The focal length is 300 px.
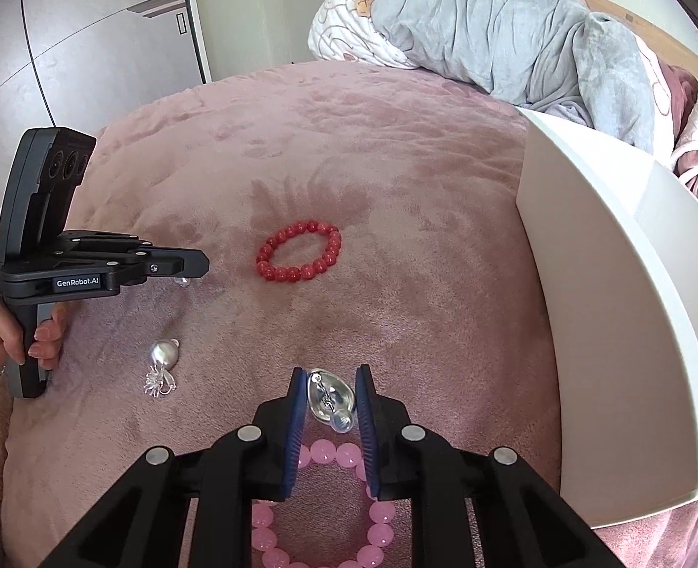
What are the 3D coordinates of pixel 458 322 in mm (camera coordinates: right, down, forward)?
(65, 22, 171)

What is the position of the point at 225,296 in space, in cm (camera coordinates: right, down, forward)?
(-8.6, 0.8, 20.0)

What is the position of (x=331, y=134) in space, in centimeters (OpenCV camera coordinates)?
(-2.4, -21.6, 40.1)

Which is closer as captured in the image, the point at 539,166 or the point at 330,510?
the point at 330,510

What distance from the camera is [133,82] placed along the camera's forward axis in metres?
1.054

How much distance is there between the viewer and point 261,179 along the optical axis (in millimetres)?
309

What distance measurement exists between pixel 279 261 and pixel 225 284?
44 mm

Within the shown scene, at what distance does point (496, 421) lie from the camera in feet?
0.436

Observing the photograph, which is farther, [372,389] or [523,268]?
[523,268]

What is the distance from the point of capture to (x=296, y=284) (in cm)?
20.2

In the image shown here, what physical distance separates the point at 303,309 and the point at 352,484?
0.107m

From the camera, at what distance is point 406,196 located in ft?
0.881

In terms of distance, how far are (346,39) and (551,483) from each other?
1022mm

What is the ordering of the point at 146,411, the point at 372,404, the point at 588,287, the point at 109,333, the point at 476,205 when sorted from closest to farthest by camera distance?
the point at 372,404, the point at 588,287, the point at 146,411, the point at 109,333, the point at 476,205

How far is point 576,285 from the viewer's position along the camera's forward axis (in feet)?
0.433

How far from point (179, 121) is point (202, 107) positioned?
6.9 cm

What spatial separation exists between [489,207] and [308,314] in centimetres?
19.3

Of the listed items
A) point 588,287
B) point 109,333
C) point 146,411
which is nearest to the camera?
point 588,287

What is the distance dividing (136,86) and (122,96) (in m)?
0.095

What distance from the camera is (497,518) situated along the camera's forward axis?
0.158ft

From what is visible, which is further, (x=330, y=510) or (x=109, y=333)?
(x=109, y=333)

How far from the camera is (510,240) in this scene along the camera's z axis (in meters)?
0.223

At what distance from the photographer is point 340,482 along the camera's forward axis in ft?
0.395
